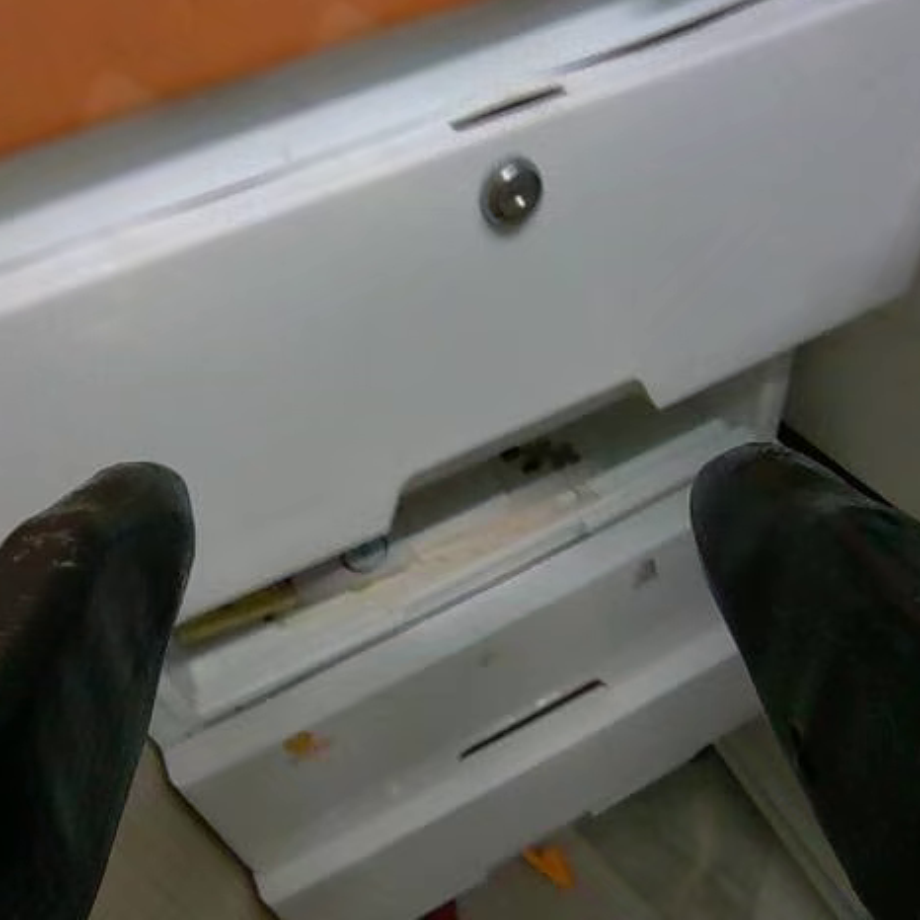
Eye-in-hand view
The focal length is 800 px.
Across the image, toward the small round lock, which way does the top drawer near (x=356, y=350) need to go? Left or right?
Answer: right
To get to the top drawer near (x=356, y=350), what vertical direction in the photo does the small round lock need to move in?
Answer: down
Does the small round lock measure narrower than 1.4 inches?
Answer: yes
